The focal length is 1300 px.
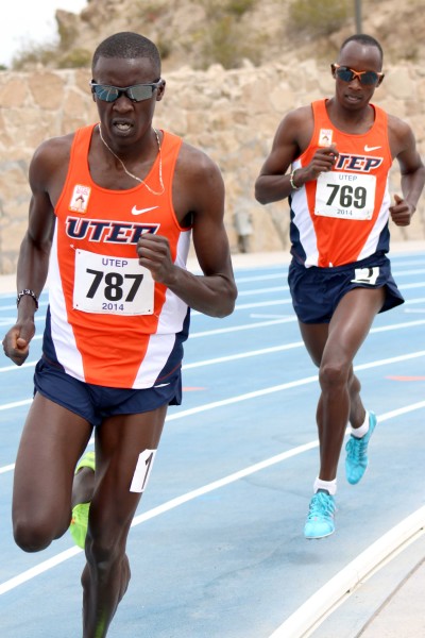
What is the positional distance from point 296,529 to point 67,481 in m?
2.10

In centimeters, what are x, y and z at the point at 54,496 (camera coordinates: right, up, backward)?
(-47, -53, -389)

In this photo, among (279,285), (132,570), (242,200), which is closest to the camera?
(132,570)

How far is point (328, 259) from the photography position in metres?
6.28

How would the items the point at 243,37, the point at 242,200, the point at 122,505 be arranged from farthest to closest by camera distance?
the point at 243,37 → the point at 242,200 → the point at 122,505

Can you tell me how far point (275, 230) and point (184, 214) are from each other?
708 inches

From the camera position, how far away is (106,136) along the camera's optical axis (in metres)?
4.19

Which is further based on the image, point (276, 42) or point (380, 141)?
point (276, 42)

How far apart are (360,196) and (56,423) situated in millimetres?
2657

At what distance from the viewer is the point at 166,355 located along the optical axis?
4.27 metres

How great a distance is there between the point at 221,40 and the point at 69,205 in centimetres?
4714

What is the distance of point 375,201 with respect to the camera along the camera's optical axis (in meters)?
6.31

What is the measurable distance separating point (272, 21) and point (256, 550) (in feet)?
172

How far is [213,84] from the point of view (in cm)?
2242

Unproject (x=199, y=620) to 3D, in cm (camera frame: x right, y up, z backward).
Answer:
(-5, -107, -462)

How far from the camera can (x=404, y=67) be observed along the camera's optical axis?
80.5 feet

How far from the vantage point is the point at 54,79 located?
64.8ft

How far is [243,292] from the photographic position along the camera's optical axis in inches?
646

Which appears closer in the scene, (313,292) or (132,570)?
(132,570)

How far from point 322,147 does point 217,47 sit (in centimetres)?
4440

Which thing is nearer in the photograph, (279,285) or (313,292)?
(313,292)

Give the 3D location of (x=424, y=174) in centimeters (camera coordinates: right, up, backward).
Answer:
(113, 77, -689)

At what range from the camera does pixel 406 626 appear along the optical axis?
4285mm
